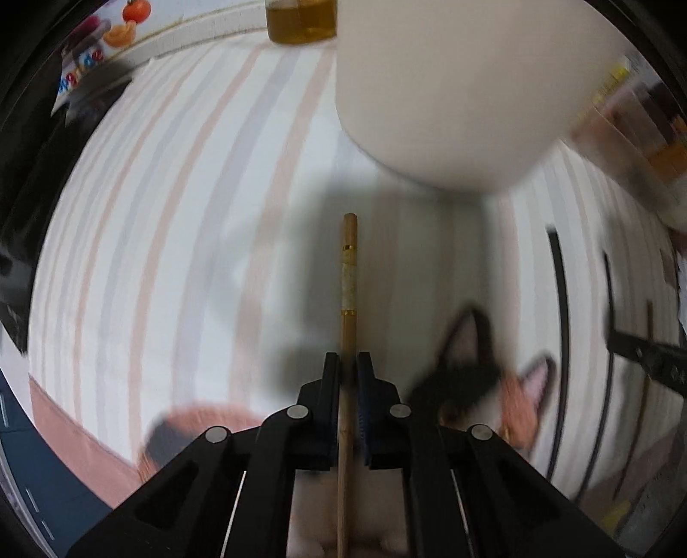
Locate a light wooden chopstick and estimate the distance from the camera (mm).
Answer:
[349,279], 127 mm

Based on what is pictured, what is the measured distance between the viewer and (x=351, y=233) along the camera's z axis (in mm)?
131

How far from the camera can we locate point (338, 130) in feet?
0.480

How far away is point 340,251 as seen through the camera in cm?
13.0

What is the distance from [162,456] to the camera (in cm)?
10.6

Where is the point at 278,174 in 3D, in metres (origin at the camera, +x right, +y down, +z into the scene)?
(-0.039, -0.067, 0.139)

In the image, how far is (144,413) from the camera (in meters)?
0.111

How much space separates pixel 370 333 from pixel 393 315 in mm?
14

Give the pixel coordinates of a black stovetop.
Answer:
(25, 193)

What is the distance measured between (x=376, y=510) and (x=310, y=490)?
0.038 metres

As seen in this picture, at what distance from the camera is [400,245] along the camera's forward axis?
131 mm

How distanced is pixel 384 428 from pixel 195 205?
15.4 centimetres

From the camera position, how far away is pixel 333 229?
5.22 inches

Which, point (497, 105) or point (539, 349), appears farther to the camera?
point (539, 349)

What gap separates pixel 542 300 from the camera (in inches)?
4.94

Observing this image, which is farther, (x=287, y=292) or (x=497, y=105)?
(x=287, y=292)

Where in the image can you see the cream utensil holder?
(454,86)

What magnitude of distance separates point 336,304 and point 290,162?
0.089 meters

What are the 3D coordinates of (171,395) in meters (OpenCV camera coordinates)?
(-0.096, 0.058, 0.114)
